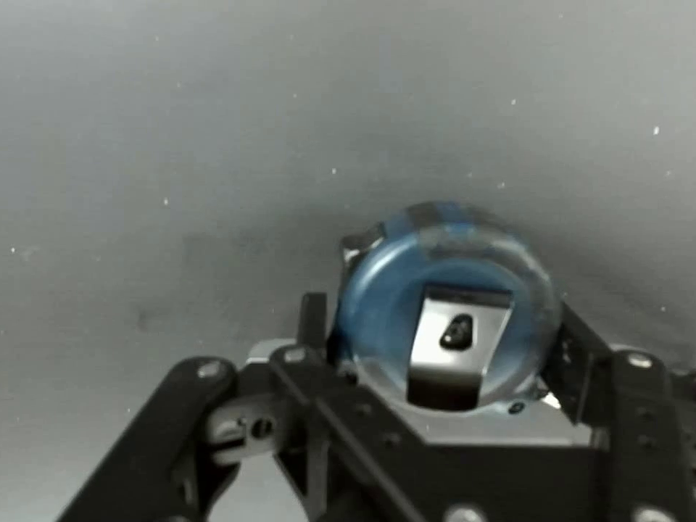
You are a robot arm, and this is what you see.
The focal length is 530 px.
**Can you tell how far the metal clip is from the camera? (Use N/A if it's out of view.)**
5.8 inches

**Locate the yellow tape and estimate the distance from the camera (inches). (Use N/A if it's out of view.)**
N/A

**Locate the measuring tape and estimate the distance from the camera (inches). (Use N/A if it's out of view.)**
(449, 309), 5.5 inches

